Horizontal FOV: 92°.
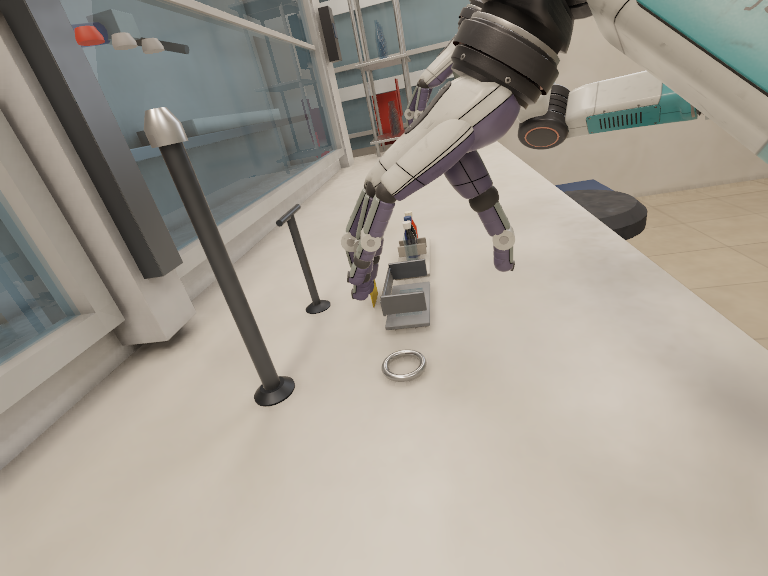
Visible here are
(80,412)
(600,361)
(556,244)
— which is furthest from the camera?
(556,244)

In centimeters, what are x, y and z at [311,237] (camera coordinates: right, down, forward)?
(-23.3, -16.2, 119.7)

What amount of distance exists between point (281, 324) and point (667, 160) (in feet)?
12.37

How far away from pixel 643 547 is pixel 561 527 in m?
0.06

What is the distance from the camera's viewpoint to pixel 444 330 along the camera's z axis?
600 millimetres

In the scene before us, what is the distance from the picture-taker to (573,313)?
57.4cm

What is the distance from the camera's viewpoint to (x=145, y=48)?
0.56 meters

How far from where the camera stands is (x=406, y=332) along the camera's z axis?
61.5cm

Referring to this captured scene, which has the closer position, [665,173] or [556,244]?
[556,244]

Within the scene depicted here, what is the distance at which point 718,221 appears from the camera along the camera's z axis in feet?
8.61

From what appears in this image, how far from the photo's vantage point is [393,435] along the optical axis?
0.43m

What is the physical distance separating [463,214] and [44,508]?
1.04m

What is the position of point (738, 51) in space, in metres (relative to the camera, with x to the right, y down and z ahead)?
(0.137, -0.091, 0.144)

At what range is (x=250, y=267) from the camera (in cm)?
105.3

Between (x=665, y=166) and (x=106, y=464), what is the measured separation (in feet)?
13.41

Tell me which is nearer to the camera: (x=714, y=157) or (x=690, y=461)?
(x=690, y=461)

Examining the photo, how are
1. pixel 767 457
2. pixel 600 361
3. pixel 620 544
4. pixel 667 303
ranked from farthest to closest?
pixel 667 303 > pixel 600 361 > pixel 767 457 > pixel 620 544

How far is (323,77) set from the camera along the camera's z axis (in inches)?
85.22

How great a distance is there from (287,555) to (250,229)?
105.6 cm

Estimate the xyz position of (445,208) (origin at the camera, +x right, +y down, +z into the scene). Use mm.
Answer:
(197, -255, 1197)

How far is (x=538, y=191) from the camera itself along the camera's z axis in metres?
1.17

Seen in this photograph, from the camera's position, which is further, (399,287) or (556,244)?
(556,244)

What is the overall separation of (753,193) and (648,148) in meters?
0.83
